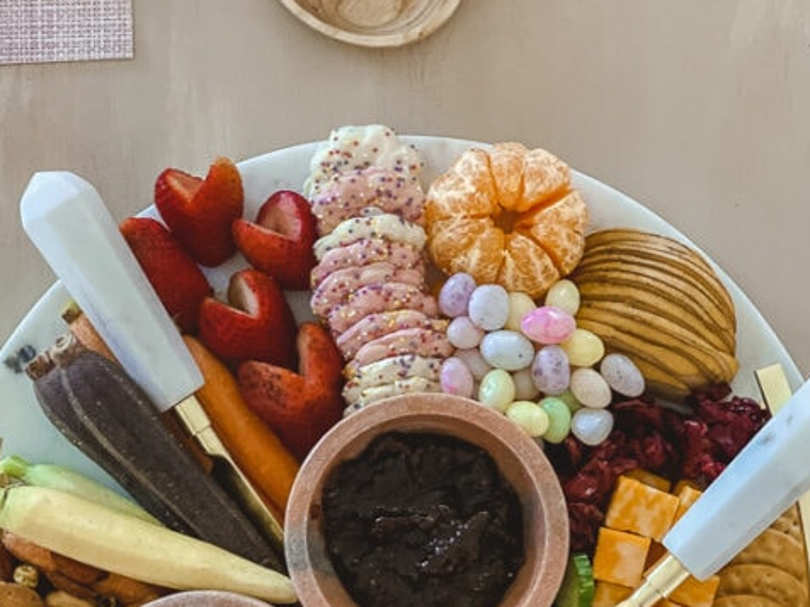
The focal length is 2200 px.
The distance between the camera and the strawberry at x=298, y=390 comes out to 83.4 cm.
From the viewpoint of this photo, the baby carrot at x=244, y=429 is 84.7 cm away.
The distance between the lens and the white round serving platter is 86.3 cm.
The spot at x=225, y=67 sits 91.6 cm from the camera.
The distance between the camera and the marble cheese knife at x=700, y=551 comes out to 79.8 cm.
In this image, the depth of the spot at x=259, y=75 is roughly 91.4 cm.
